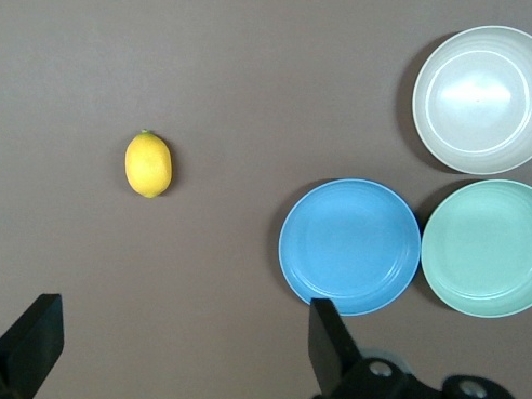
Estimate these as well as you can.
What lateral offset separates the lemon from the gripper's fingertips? 7.5 centimetres to the left
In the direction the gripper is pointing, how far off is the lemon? 39.2 centimetres
